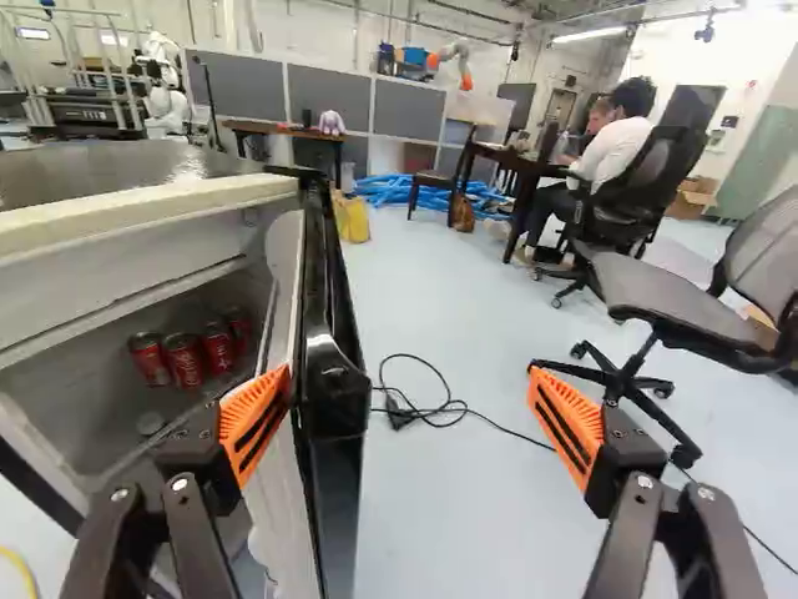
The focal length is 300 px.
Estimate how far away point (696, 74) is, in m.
4.67
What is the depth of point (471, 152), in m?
2.85
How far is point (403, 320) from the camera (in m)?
1.59
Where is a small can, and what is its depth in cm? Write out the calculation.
Pixel: (145, 348)
Opposite edges: (141, 332), (156, 386)
Span in the image = √((156 - 141)² + (386 - 332)²) = 56 px
Physical span ≈ 10.8 cm
Distance = focal length × physical span / span in the image = 300 × 10.8 / 56 = 57.9 cm
